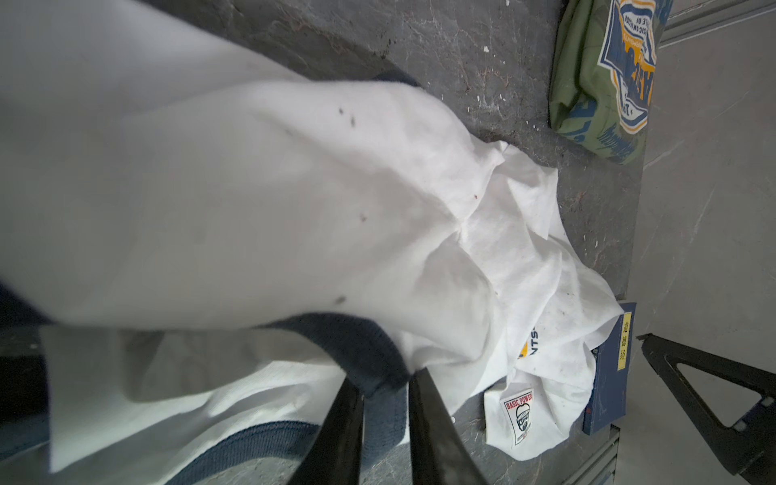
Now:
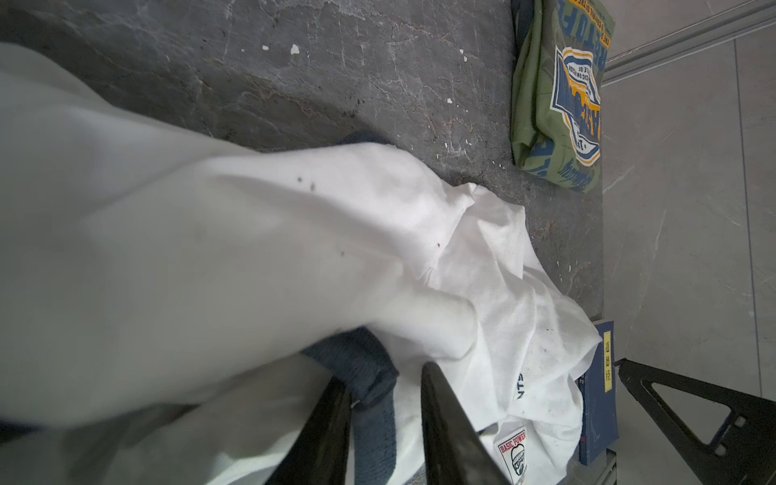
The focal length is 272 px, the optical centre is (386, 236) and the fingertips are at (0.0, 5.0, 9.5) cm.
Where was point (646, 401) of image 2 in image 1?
[667, 376]
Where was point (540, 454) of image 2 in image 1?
[544, 415]
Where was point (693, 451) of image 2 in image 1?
[711, 426]
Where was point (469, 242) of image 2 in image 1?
[498, 199]
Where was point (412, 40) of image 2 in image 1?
out of view
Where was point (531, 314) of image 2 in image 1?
[554, 277]
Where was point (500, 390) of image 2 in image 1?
[513, 344]
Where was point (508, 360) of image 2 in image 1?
[525, 317]
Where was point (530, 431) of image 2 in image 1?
[537, 393]
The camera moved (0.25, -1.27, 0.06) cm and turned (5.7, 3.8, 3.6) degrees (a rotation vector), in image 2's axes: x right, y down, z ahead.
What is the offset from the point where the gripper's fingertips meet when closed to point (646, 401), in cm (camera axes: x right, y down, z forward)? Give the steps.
Match in image 1: (667, 376)
Lens distortion: small, but non-square pixels can throw off triangulation
Estimated depth ≈ 20.2 cm
Right of the camera ≈ 19.4 cm
Down from the camera ≈ 11.5 cm
Offset = (right, down, depth) - fingertips = (19.4, 11.5, 20.2) - (0.0, 5.0, 9.5) = (19.4, 6.5, 10.7) cm
Between the fingers? no
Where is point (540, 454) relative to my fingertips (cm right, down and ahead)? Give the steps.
Match in image 1: (544, 415)
Lens distortion: small, but non-square pixels can throw off triangulation
Estimated depth ≈ 25.7 cm
Right of the camera ≈ 14.6 cm
Down from the camera ≈ 19.4 cm
Offset = (right, down, depth) - fingertips = (14.6, 19.4, 25.7) - (0.0, 5.0, 9.5) = (14.6, 14.4, 16.2) cm
Between the fingers? no
